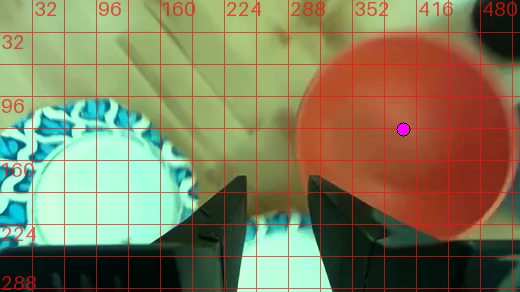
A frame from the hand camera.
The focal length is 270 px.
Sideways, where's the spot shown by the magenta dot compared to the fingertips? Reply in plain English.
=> About 11.3 centimetres to the right.
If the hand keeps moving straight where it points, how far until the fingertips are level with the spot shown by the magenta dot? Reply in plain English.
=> I'd say 12.1 centimetres.
